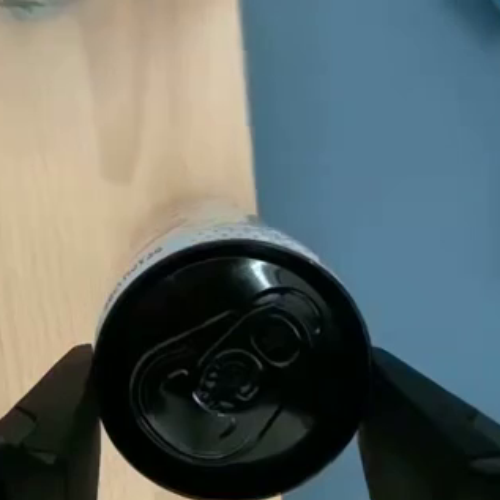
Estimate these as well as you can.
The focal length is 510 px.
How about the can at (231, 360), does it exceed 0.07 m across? no
